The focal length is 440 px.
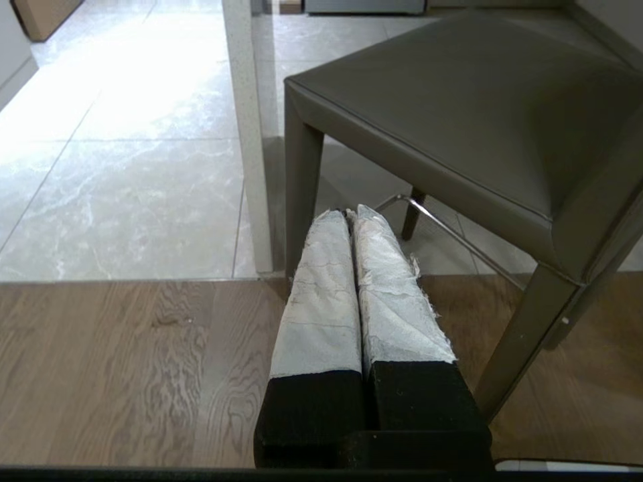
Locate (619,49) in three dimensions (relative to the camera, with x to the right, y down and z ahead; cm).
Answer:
(129.3, -83.0, 191.4)

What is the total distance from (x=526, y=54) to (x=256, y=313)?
70.1cm

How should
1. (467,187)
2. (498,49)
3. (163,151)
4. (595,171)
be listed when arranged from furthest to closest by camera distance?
(163,151), (498,49), (467,187), (595,171)

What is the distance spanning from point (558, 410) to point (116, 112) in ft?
5.231

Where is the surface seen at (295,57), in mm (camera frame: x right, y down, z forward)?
(-116, -794, 1887)

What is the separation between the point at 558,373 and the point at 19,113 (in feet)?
6.040

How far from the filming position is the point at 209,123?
1.505 metres

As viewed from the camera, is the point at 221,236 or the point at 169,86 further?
the point at 169,86

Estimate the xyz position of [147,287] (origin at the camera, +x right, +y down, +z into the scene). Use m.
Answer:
(-0.410, 0.109, 1.005)

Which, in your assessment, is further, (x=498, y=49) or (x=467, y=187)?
(x=498, y=49)

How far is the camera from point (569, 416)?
835 mm

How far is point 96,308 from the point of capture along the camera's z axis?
37.84 inches

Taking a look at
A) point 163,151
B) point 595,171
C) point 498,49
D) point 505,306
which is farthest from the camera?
point 163,151

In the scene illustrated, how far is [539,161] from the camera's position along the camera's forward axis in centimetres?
44.0

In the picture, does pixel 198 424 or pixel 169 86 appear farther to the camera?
pixel 169 86

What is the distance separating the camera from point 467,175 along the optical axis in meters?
0.430

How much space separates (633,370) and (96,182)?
1.429 m

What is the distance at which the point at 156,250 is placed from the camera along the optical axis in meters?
1.085

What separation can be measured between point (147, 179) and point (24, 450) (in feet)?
2.520

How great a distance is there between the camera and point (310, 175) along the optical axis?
2.116 feet

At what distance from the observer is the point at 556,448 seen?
2.604ft

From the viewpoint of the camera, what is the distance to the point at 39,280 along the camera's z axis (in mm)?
1011

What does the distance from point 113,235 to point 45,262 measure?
6.63 inches
